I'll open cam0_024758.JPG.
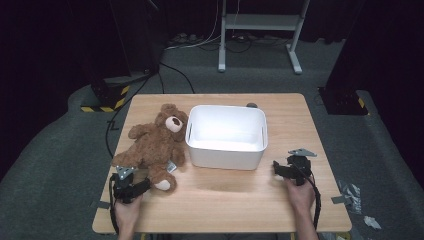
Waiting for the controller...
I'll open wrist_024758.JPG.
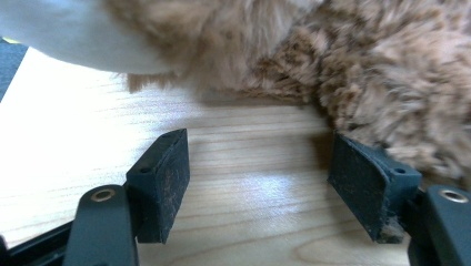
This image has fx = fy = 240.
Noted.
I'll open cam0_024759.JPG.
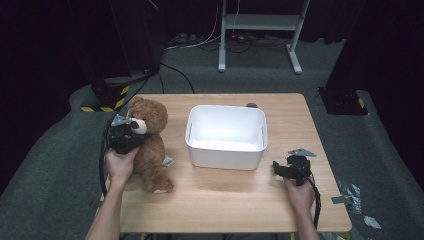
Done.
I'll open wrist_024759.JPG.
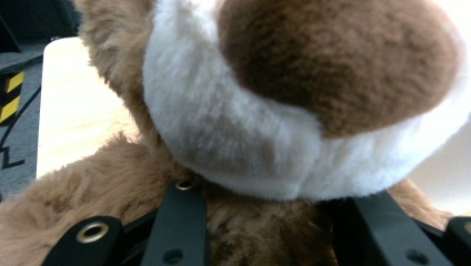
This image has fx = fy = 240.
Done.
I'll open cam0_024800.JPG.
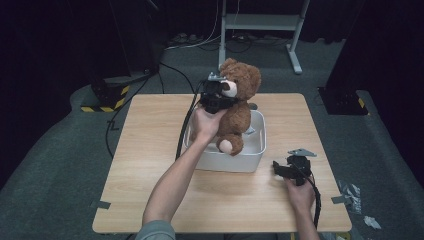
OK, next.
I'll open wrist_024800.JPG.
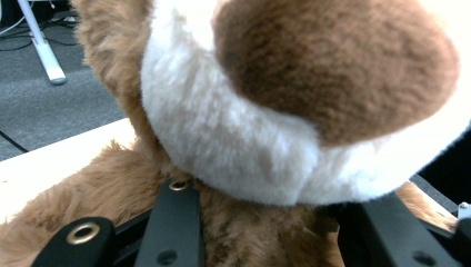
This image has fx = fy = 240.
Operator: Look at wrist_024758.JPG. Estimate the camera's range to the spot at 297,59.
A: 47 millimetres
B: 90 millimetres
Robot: B
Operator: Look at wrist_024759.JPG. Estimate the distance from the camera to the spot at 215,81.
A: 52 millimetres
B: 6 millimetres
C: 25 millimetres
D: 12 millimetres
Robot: A
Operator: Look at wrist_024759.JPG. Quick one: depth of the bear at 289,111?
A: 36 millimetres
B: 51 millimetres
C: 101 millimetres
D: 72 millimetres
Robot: B
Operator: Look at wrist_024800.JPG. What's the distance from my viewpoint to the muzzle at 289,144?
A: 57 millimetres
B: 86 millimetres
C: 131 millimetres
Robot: A
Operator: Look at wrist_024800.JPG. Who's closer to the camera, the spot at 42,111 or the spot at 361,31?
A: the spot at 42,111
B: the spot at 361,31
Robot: B
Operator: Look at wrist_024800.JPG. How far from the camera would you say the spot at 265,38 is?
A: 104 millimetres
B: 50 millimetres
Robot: B
